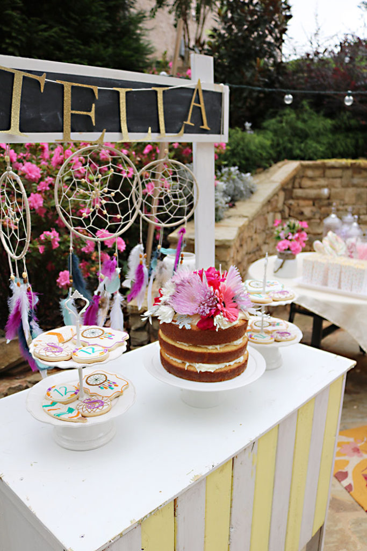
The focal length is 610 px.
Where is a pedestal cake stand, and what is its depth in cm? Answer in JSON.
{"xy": [204, 388], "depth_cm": 139.9}
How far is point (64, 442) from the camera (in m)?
1.348
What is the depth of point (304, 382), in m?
1.643
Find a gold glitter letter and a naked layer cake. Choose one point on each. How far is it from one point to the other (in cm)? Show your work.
Gold glitter letter: pixel (71, 112), depth ~ 148.6 cm
Naked layer cake: pixel (203, 324), depth ~ 139.6 cm
Gap across the image ~ 60.2 cm
Depth gap = 148.6 - 139.6 = 9.0 cm
Distance = sqrt(gap across the image**2 + depth gap**2) = sqrt(60.2**2 + 9.0**2) = 60.9 cm
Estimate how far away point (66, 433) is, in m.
1.344
